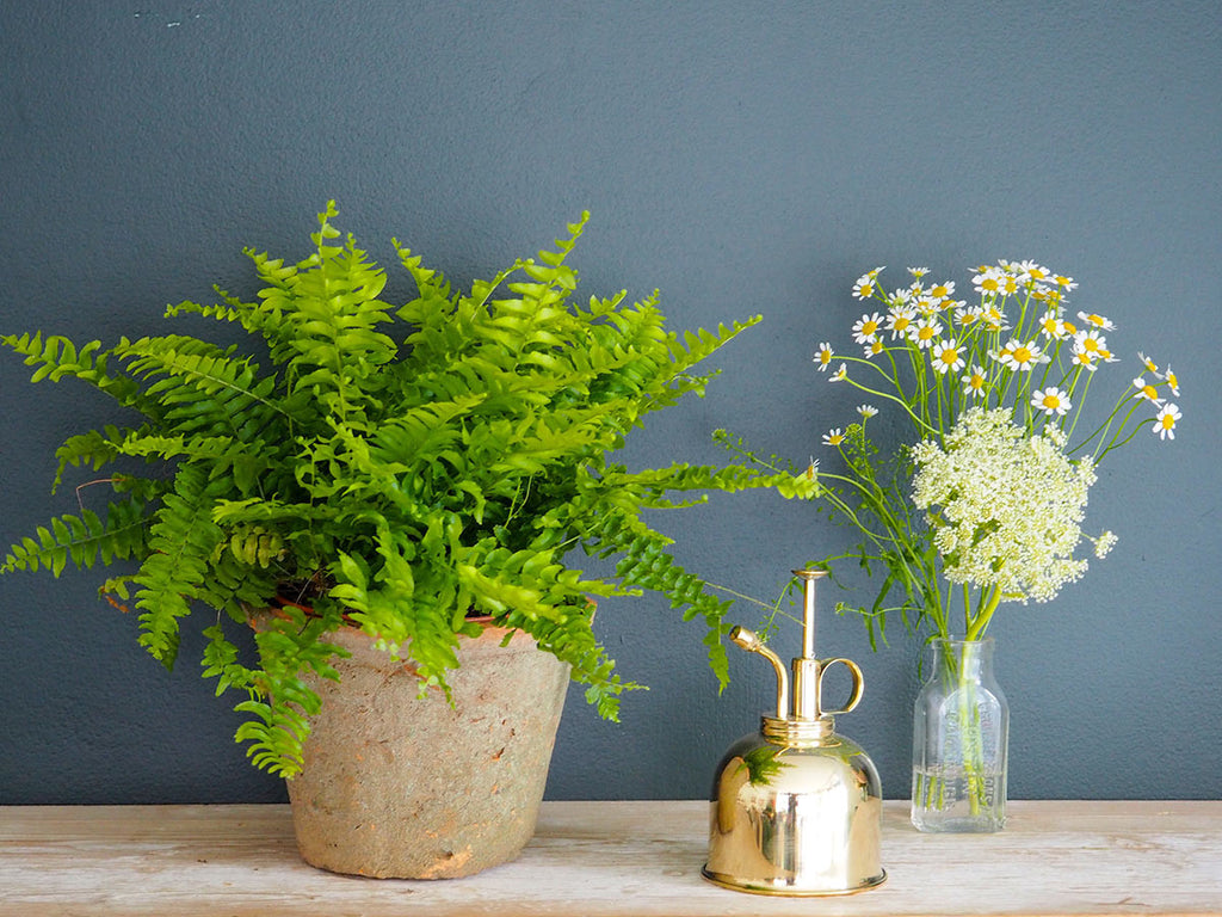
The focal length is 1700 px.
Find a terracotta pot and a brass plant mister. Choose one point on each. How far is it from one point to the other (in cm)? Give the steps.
Terracotta pot: at (427, 759), depth ≈ 79.7 cm
Brass plant mister: at (797, 787), depth ≈ 80.8 cm
Difference in the image plane ≈ 17.5 cm
Depth difference = 80.8 - 79.7 = 1.1 cm
Straight-line distance = sqrt(difference in the image plane^2 + depth difference^2) = sqrt(17.5^2 + 1.1^2) = 17.5 cm
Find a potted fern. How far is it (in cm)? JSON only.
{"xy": [392, 519], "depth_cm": 78.2}
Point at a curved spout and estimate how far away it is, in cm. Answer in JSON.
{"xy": [772, 658], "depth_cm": 84.8}
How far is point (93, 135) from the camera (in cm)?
94.2
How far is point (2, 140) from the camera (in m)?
0.937
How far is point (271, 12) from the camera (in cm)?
95.0
